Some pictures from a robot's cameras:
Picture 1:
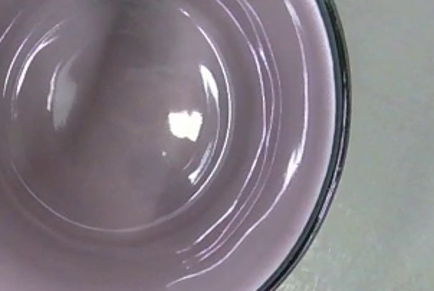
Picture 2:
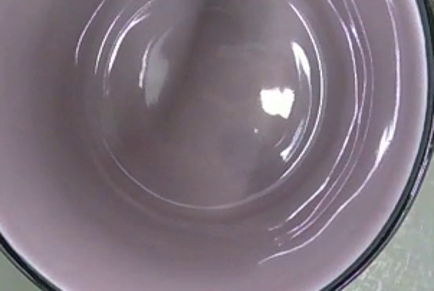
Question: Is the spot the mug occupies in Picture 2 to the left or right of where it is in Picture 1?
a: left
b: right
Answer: b

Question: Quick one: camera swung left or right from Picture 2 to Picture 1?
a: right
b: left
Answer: a

